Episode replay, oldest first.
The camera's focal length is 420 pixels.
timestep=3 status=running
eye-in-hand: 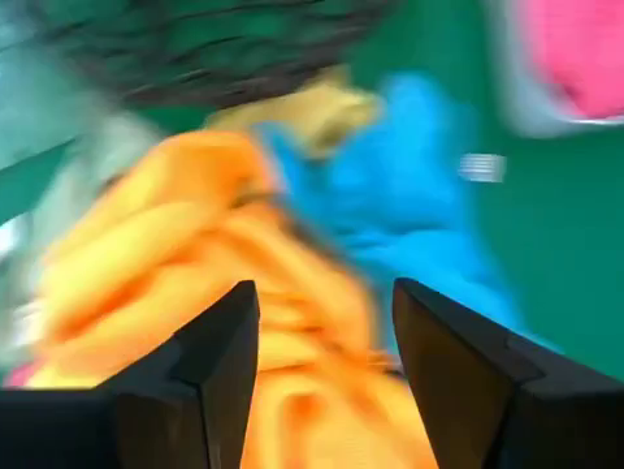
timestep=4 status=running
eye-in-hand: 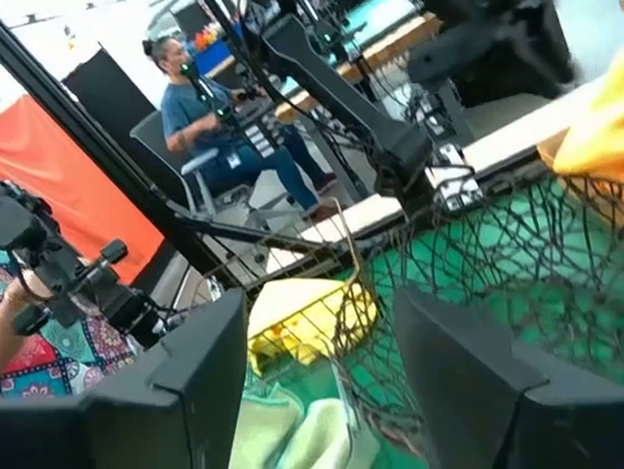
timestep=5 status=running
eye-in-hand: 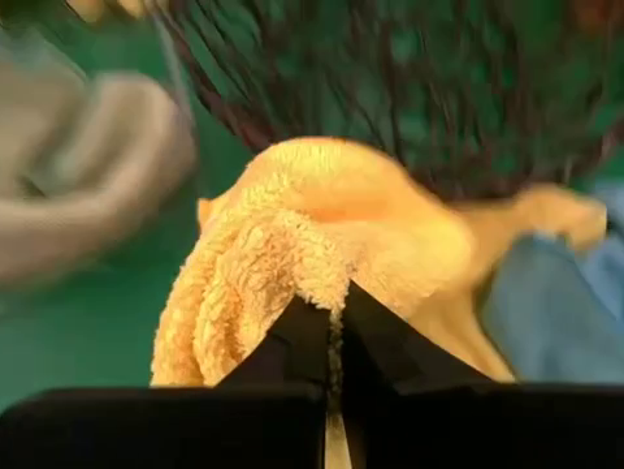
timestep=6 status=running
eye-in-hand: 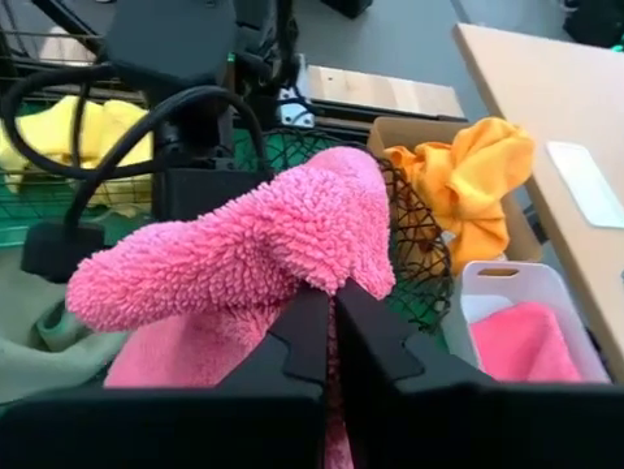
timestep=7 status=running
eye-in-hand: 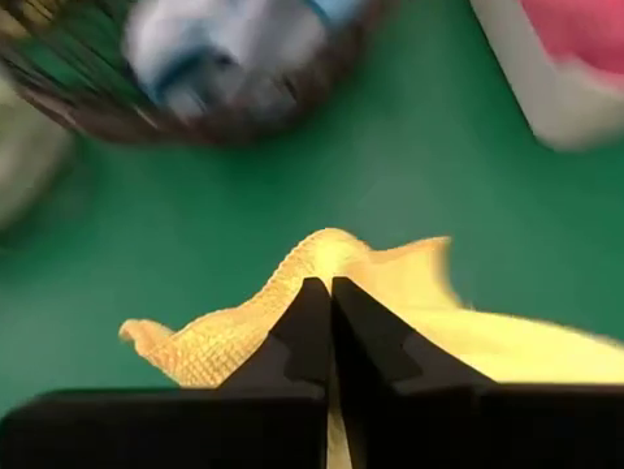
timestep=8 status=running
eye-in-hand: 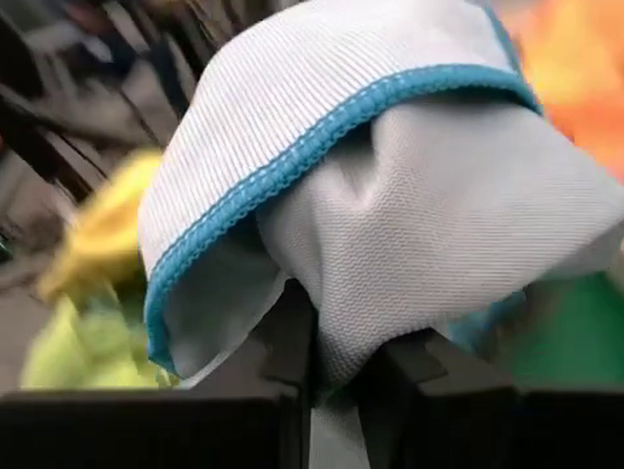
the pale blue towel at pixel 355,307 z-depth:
7.9 centimeters
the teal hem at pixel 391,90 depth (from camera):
8.2 centimeters
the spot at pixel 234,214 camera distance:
8.7 centimeters
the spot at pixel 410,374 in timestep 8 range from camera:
6.3 centimeters
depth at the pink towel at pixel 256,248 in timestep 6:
10.3 centimeters
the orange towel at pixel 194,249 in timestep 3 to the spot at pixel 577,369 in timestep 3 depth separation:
16.4 centimeters
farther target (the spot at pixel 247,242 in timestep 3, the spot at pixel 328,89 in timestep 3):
the spot at pixel 328,89 in timestep 3
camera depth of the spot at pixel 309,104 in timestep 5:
33.4 centimeters
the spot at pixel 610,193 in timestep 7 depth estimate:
29.1 centimeters
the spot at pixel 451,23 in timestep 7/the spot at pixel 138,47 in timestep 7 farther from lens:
the spot at pixel 451,23 in timestep 7
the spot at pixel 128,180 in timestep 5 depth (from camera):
25.5 centimeters
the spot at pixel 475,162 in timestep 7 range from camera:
31.0 centimeters
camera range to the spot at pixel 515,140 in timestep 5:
32.6 centimeters
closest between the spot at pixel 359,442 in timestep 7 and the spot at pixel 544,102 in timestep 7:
the spot at pixel 359,442 in timestep 7
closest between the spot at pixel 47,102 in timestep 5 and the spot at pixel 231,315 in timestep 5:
the spot at pixel 231,315 in timestep 5
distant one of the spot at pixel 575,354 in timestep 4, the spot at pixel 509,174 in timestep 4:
the spot at pixel 509,174 in timestep 4
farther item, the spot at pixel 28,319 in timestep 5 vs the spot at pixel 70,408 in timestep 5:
the spot at pixel 28,319 in timestep 5
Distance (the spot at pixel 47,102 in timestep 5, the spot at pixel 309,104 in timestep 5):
18.4 centimeters
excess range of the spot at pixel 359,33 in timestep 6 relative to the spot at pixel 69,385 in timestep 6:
222.9 centimeters
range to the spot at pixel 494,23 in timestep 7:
30.9 centimeters
